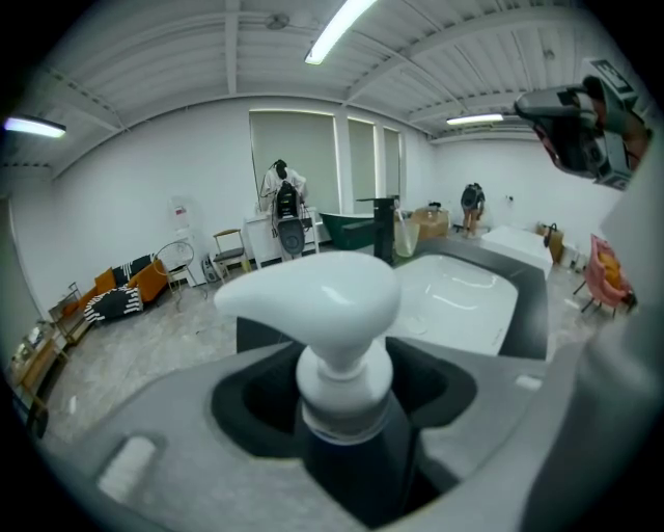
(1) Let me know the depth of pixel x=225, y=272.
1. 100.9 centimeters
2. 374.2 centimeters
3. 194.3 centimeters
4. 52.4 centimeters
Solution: 3.
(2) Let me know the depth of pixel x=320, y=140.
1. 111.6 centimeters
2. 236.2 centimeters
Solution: 2.
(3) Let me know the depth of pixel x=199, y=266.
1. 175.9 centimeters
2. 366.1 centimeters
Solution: 1.
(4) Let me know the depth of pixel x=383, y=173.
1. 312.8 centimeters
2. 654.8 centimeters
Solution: 1.
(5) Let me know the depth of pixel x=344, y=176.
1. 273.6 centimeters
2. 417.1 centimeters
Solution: 1.
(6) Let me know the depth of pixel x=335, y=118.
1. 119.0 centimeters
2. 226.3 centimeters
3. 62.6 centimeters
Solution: 2.
